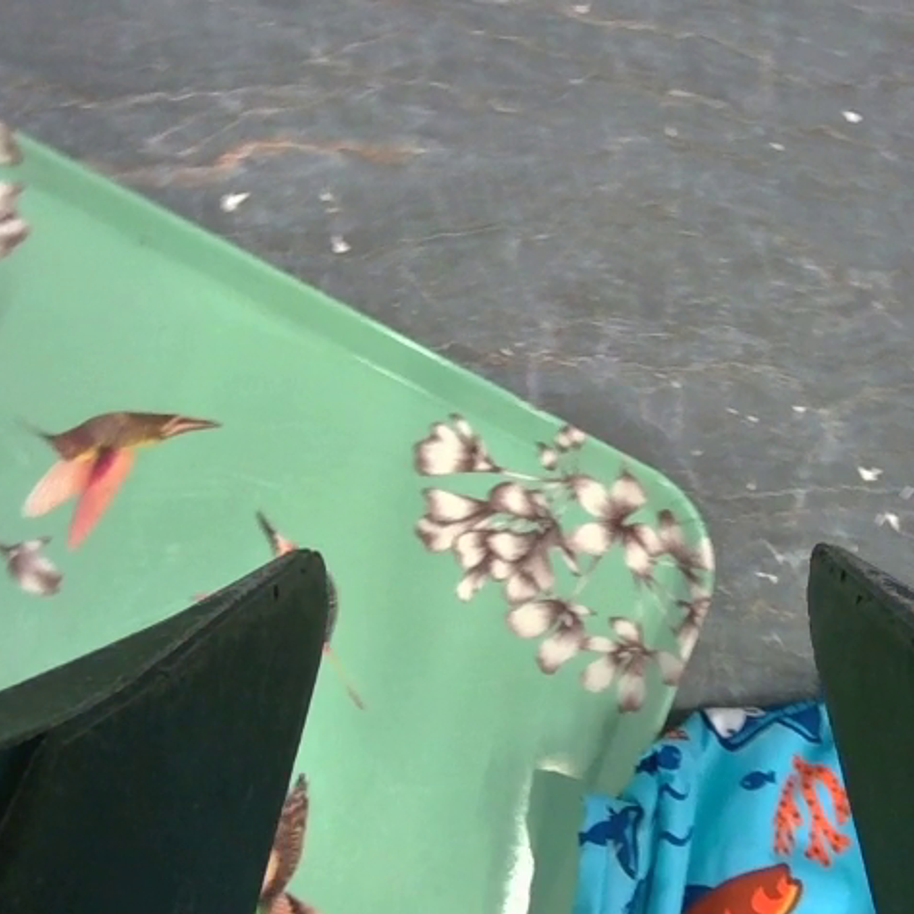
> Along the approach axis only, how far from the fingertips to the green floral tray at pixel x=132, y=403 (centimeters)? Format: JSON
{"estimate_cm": 14}
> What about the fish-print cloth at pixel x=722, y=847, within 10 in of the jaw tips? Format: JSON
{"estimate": true}
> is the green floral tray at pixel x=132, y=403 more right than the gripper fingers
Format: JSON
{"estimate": false}
